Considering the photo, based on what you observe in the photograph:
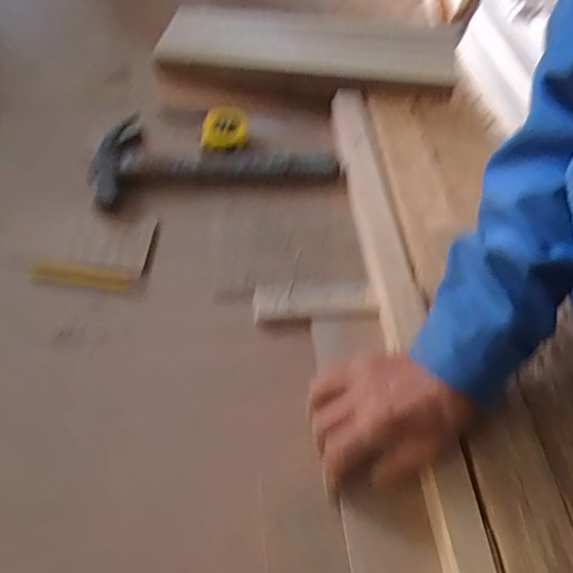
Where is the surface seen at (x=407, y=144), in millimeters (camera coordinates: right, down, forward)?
(149, -176, 605)

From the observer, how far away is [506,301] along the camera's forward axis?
1.238 ft

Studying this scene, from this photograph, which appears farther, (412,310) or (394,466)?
(412,310)

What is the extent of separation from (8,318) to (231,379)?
0.21m

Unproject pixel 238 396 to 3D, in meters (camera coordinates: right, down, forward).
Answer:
(-0.046, 0.104, 0.467)

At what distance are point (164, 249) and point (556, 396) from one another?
1.357ft

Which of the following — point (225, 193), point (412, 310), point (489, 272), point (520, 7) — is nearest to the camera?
point (489, 272)

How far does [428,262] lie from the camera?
20.71 inches

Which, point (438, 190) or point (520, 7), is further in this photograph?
point (520, 7)

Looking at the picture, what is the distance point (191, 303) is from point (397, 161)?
29.8 cm

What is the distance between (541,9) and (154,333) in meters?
1.46

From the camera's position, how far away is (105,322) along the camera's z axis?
484 millimetres

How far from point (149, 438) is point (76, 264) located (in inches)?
7.56

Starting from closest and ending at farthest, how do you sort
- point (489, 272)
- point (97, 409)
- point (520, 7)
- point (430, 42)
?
point (489, 272)
point (97, 409)
point (430, 42)
point (520, 7)

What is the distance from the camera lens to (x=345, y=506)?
1.300 ft

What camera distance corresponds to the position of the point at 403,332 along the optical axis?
1.581 ft

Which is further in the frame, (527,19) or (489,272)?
(527,19)

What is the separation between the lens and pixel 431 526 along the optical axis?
39.6 centimetres

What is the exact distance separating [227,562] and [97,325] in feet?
0.81

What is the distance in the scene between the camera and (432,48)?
66.4 centimetres

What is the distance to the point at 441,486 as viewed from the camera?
0.40 meters

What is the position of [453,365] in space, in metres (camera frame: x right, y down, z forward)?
(0.132, 0.063, 0.386)

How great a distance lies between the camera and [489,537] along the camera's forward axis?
1.271 feet
